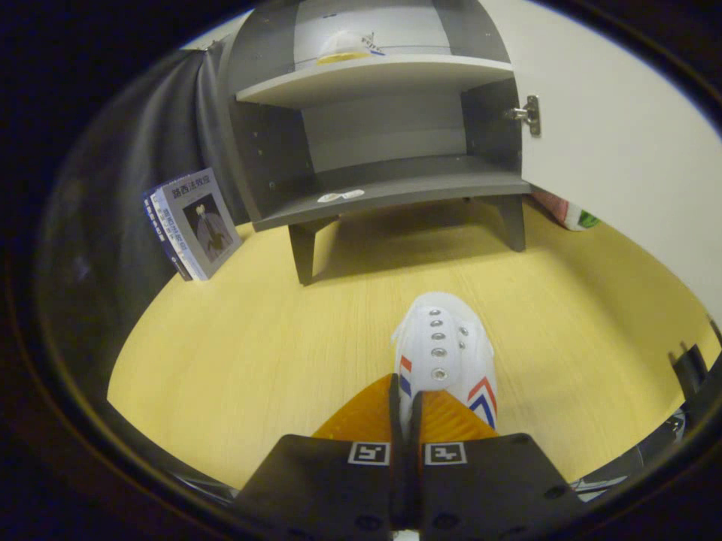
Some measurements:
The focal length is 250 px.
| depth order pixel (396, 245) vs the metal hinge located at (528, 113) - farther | Pixel (396, 245). |
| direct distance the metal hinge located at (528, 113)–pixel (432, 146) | 12 inches. |
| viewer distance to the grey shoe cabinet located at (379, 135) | 18 inches. |
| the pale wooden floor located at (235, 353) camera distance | 11 inches. |
